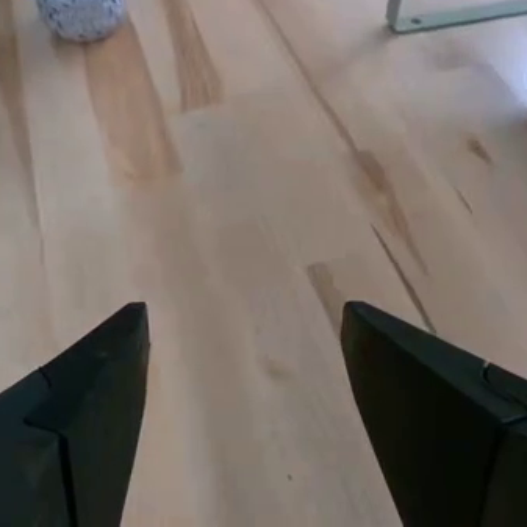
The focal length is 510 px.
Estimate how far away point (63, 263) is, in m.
0.272
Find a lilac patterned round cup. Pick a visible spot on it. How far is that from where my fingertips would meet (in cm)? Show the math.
Where the fingertips would meet: at (258, 329), depth ≈ 10.9 cm
Lilac patterned round cup: at (71, 11), depth ≈ 34.2 cm
Forward = object depth − fingertip depth = 34.2 − 10.9 = 23.3 cm
Right of the fingertips ≈ -10.4 cm
Down from the fingertips ≈ -17.4 cm
Distance = √(forward² + right² + down²) = √(23.3² + (-10.4)² + (-17.4)²) = 30.9 cm
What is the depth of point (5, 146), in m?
0.320
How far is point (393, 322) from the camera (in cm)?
9.5
